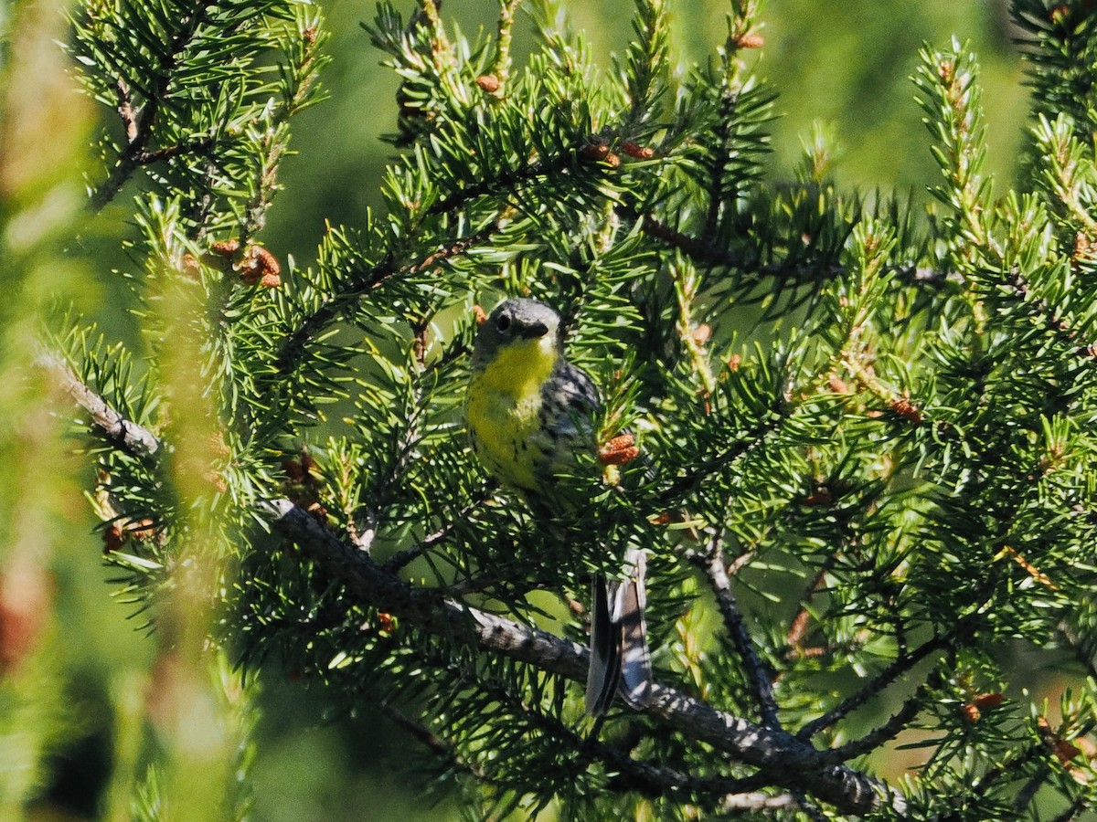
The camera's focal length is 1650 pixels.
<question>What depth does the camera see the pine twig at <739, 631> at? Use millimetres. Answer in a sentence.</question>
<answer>It's 465 millimeters away.</answer>
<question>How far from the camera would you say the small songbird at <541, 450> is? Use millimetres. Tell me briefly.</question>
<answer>513 millimeters or so.</answer>
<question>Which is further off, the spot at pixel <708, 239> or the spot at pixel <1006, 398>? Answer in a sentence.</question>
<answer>The spot at pixel <708, 239> is the farther one.</answer>
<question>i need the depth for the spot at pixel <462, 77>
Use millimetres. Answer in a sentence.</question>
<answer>It's roughly 455 millimeters from the lens.</answer>
